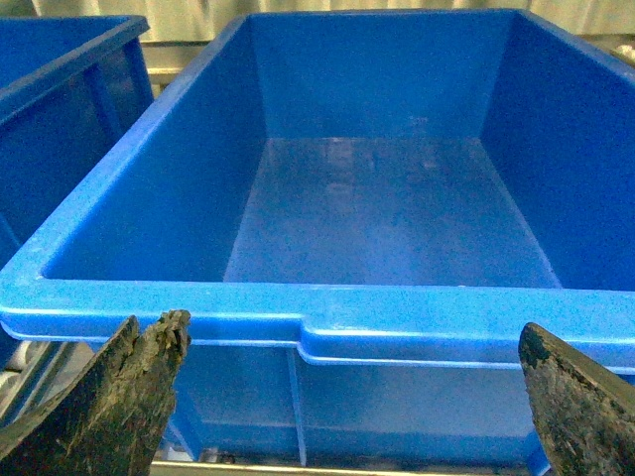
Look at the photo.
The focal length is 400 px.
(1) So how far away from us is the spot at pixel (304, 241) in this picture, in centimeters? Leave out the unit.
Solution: 41.8
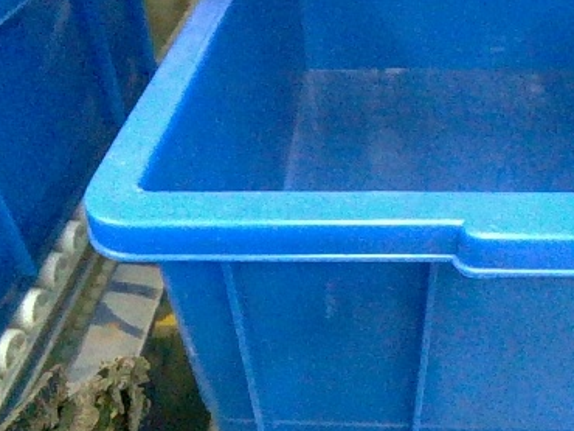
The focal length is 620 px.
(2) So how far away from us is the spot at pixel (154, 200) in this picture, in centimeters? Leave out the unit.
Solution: 19.5
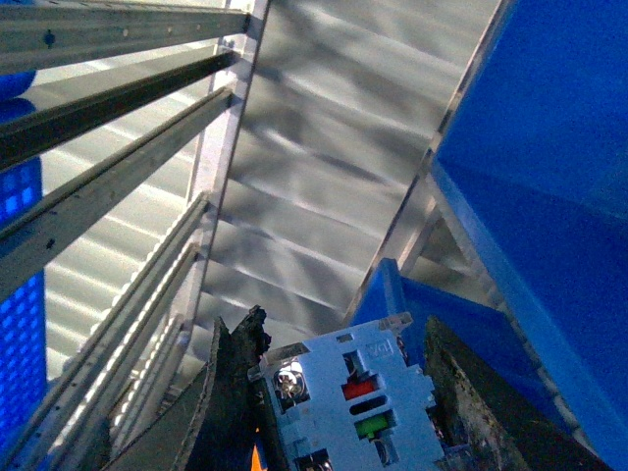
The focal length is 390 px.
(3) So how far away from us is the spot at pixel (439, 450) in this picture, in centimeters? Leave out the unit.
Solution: 7.8
